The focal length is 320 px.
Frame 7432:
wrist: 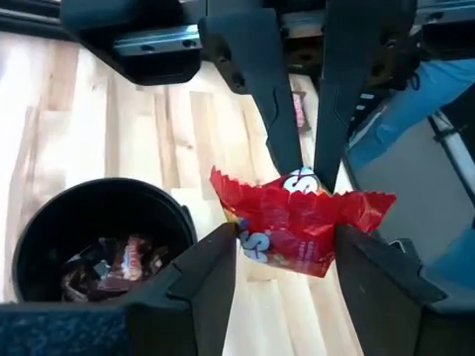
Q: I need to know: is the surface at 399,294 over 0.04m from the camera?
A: yep
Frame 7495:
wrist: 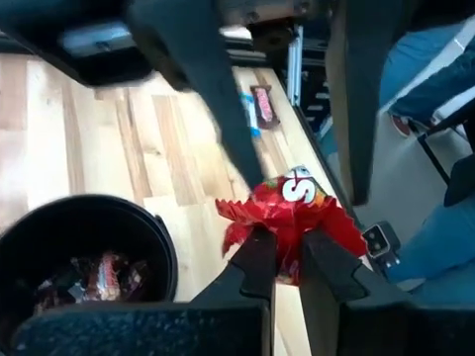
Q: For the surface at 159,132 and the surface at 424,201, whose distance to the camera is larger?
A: surface at 424,201
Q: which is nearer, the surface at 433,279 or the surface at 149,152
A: surface at 149,152
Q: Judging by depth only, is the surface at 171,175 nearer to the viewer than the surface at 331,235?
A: nope
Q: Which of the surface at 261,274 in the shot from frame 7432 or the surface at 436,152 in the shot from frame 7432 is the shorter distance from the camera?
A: surface at 261,274 in the shot from frame 7432
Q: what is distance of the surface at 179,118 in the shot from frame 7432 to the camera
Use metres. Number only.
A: 0.533
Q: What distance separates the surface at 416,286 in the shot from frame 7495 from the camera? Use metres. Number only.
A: 1.117
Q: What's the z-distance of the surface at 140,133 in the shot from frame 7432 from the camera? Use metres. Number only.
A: 0.494
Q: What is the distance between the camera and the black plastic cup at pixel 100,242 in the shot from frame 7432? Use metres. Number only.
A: 0.378
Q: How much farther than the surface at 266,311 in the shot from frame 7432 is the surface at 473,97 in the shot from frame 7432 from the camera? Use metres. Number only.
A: 1.699
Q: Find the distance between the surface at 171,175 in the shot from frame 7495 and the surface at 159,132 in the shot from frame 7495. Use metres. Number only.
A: 0.083
